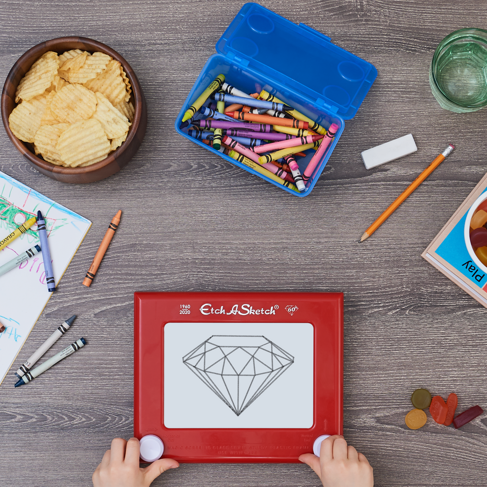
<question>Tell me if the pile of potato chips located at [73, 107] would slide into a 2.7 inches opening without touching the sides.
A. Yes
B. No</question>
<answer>B</answer>
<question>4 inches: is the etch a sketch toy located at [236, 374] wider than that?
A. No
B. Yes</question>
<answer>B</answer>
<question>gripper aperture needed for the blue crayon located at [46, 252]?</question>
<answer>0.3 inches</answer>
